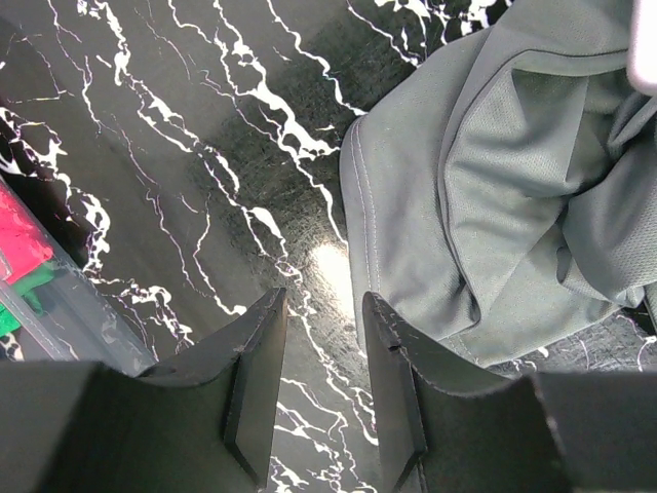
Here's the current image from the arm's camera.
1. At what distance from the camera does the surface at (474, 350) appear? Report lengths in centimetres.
That's 28 centimetres.
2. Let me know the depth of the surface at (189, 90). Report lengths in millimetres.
Maybe 259 millimetres.
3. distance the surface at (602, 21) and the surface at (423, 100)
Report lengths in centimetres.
9 centimetres
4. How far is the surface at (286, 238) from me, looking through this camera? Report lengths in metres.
Close to 0.27 metres.
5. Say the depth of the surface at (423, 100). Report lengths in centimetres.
22 centimetres from the camera.
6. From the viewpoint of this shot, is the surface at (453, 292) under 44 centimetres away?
Yep.
